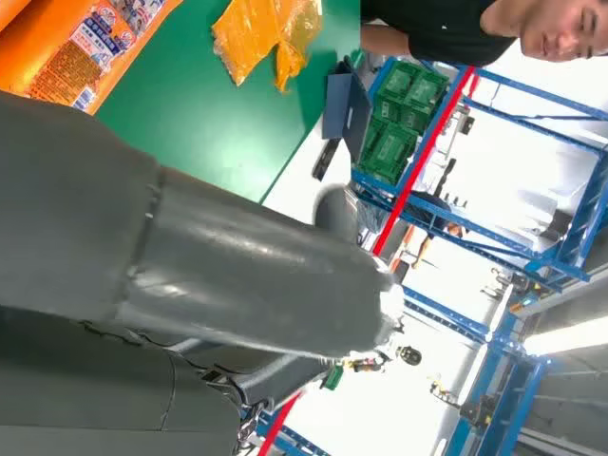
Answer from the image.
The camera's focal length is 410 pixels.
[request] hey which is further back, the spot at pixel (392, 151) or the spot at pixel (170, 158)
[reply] the spot at pixel (392, 151)
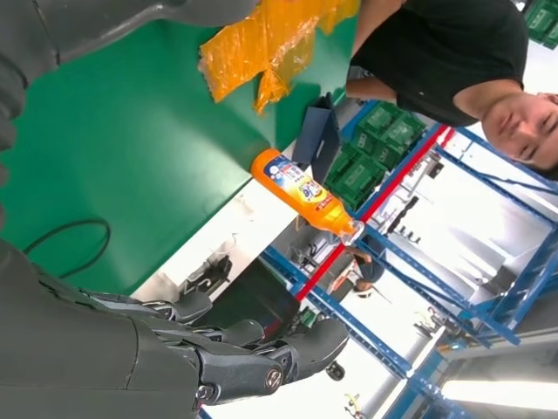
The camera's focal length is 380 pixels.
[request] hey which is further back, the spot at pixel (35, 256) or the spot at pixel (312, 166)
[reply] the spot at pixel (312, 166)
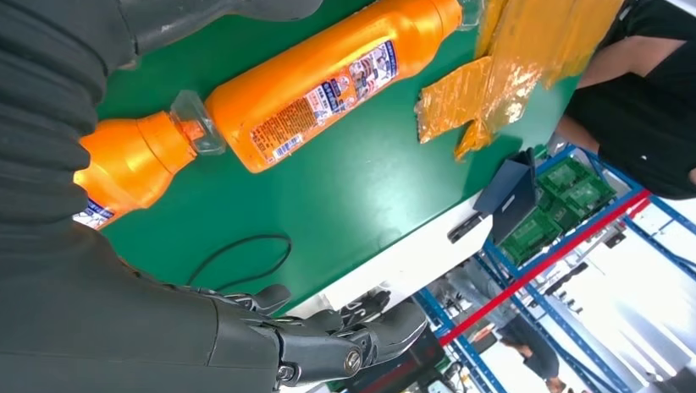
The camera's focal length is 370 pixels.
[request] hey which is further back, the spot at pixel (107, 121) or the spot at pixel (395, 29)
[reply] the spot at pixel (395, 29)
